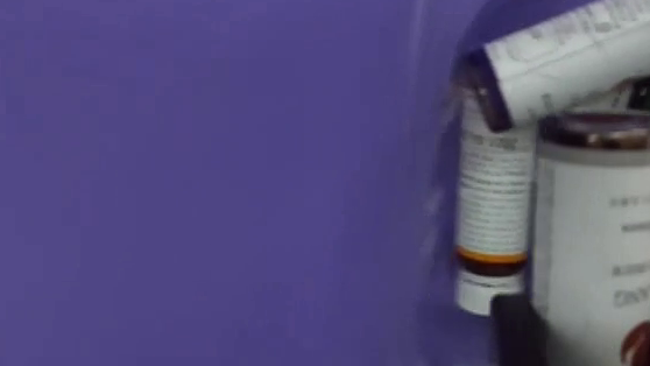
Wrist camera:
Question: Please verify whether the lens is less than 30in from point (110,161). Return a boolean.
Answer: True

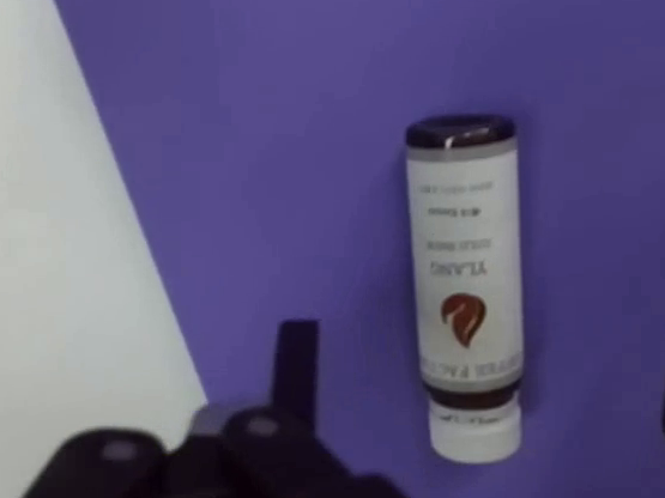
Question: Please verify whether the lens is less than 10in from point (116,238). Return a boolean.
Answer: True

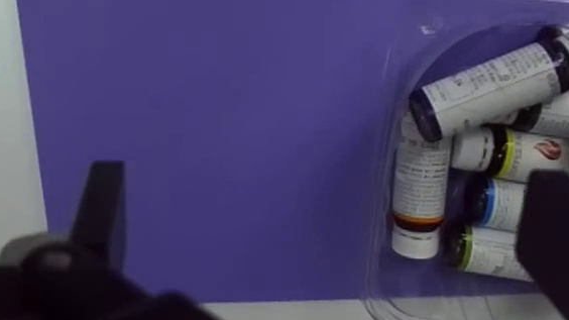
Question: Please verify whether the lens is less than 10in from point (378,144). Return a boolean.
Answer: False

